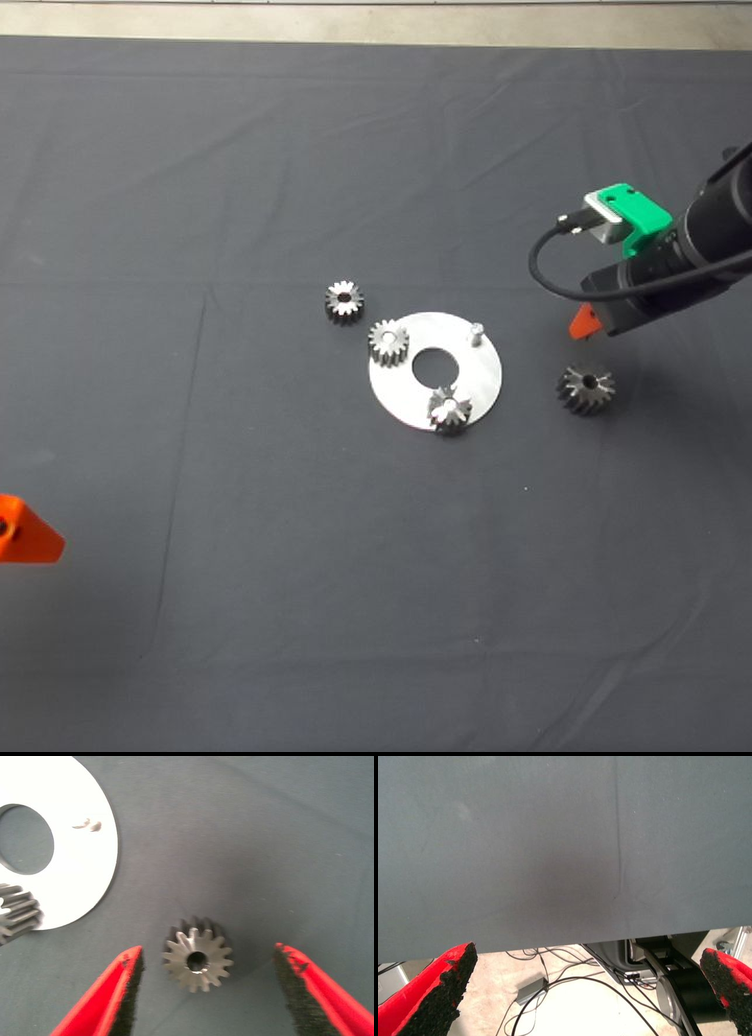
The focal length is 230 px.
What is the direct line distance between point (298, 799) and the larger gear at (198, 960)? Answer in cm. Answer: 14.1 centimeters
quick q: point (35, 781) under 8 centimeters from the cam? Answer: nope
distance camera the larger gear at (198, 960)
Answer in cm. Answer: 16.4 centimeters
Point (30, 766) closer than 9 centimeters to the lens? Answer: nope
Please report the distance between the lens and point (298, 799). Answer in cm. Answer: 16.6 centimeters
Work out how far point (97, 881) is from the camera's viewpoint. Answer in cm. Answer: 17.0 centimeters
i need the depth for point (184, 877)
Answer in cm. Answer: 17.5 centimeters
